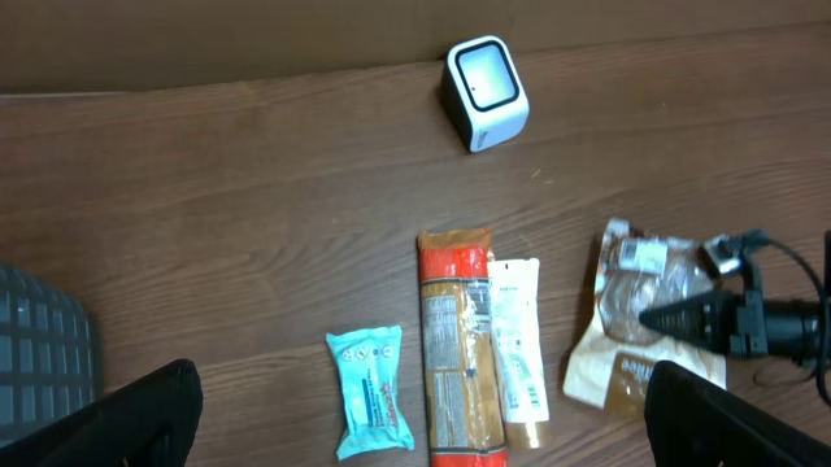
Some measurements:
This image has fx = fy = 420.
camera depth of the brown snack pouch seen at (x=455, y=252) - 506 millimetres
the brown snack pouch seen at (x=455, y=252) lateral offset from jaws - 45 millimetres right
